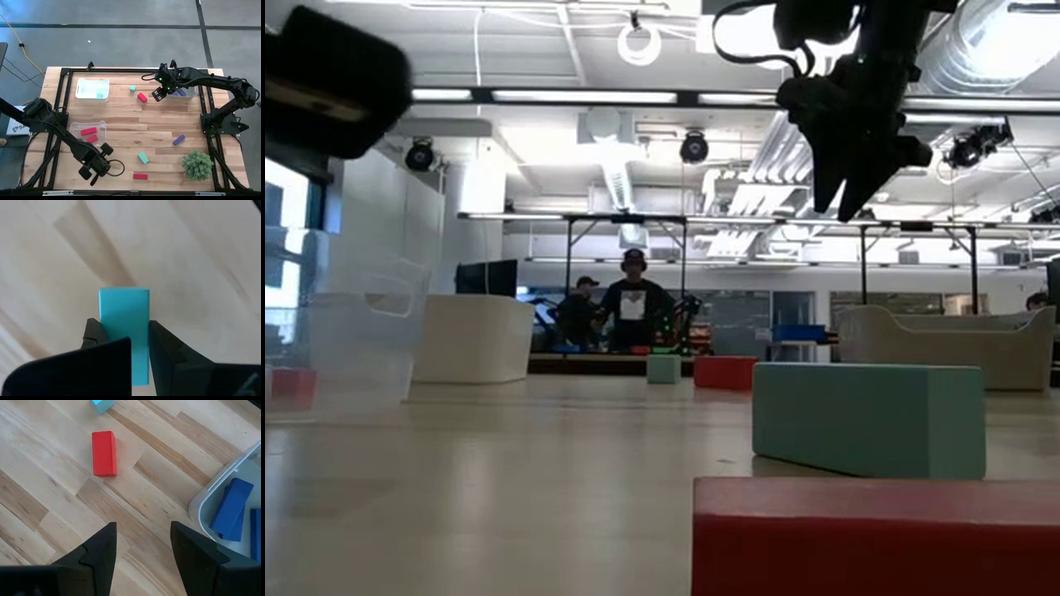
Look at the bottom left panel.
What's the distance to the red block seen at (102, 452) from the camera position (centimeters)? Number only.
24.7
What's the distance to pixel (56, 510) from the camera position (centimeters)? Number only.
28.3
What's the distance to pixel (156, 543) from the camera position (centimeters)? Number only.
27.2
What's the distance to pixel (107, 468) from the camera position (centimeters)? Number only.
24.6
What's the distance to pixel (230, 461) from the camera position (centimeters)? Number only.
26.6
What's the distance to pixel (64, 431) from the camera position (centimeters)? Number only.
28.4
